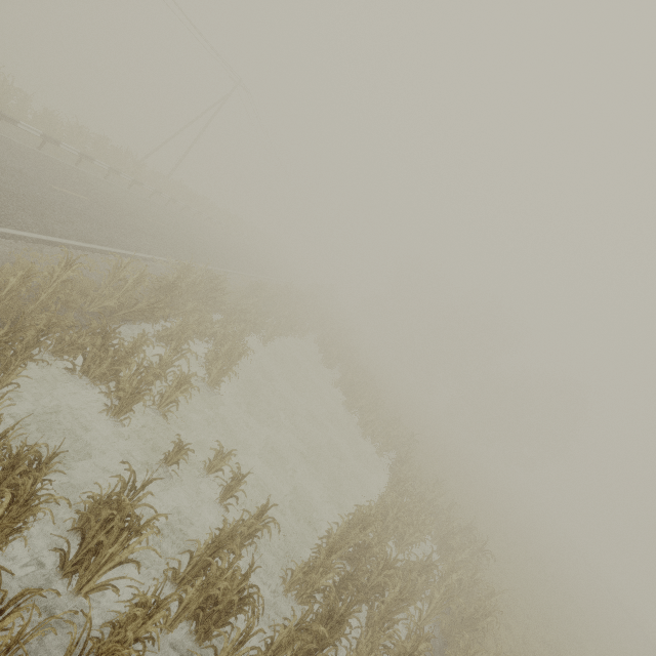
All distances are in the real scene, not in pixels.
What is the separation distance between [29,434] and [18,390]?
1.25 m

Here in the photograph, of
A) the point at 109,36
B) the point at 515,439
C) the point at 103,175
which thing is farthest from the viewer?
the point at 109,36

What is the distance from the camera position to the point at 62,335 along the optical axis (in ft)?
27.2

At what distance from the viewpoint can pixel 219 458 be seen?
337 inches

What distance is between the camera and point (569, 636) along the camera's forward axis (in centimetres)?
1719

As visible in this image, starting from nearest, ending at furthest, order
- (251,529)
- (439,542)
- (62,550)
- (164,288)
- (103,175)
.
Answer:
(62,550) < (251,529) < (164,288) < (439,542) < (103,175)

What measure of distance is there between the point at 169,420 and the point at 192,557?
186 inches

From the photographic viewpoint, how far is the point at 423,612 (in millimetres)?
10984

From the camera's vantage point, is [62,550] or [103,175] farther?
[103,175]

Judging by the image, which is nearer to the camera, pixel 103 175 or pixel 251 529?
pixel 251 529

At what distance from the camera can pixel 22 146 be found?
1459cm

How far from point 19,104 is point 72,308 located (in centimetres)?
1849

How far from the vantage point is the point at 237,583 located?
5594 millimetres

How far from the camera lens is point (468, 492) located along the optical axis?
26156 millimetres

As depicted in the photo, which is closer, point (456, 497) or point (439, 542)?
point (439, 542)
